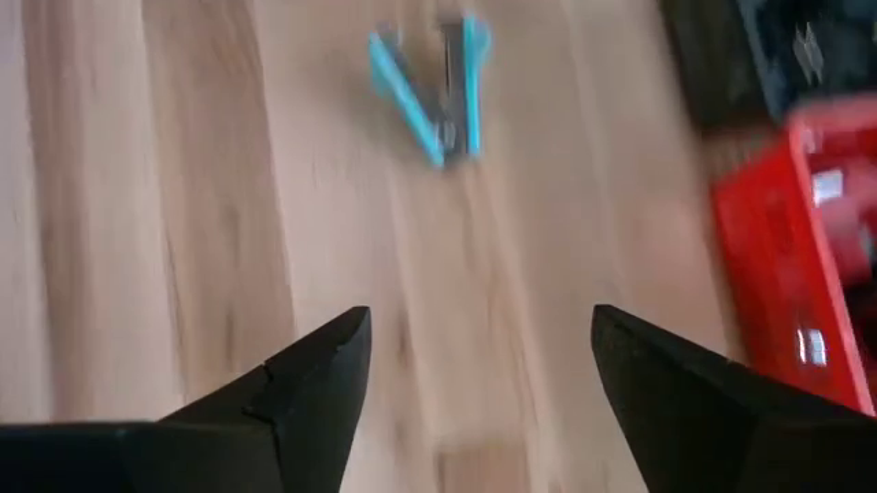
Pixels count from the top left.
Range to the teal staple remover seen at (456,86)? Report lengths in millimeters. Answer: 178
Relative to the gripper's current aim, how far over and up or down is the teal staple remover seen at (456,86)? Report lengths in millimeters. Positive means left and down. Answer: [6, -53]
how far left or right do the fingers have to go to be in line with the red basket seen at (809,260)
Report lengths in millimeters. Positive means left. Answer: -108
How far ahead of the fingertips is the red basket seen at (809,260), measured along the gripper's pointing direction? Report lengths in millimeters. Answer: 38
